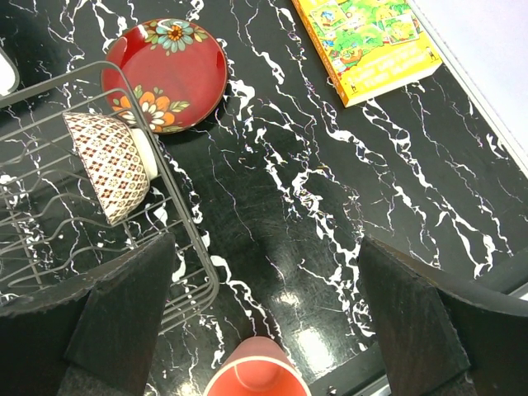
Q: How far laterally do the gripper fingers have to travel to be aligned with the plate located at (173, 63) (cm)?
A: Around 11.8cm left.
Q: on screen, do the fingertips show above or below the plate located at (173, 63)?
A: In the picture, the fingertips are below the plate located at (173, 63).
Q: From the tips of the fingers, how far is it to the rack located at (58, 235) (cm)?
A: 34.1cm.
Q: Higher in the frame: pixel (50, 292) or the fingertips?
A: The fingertips are higher in the frame.
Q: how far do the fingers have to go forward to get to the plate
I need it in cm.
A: Roughly 32.5cm.
